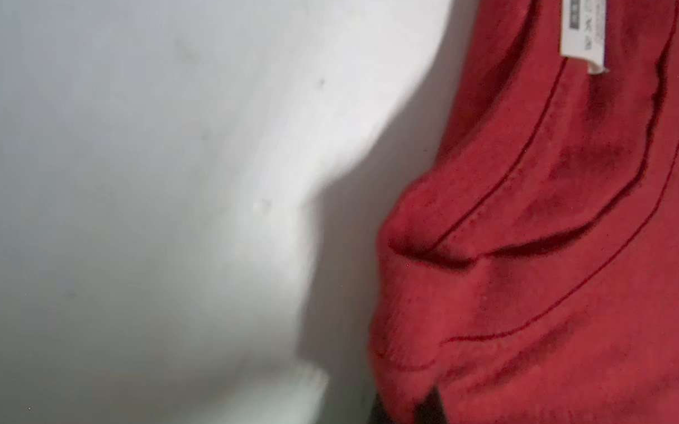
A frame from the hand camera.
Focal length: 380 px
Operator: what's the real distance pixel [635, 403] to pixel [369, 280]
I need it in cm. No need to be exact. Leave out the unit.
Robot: 12
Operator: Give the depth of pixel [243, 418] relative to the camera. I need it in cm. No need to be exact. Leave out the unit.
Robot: 9
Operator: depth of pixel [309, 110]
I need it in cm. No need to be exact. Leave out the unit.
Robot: 7
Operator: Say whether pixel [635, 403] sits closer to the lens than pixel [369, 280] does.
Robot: Nope
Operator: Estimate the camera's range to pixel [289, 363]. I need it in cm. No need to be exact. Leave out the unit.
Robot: 9
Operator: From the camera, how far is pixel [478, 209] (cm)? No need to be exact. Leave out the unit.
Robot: 8
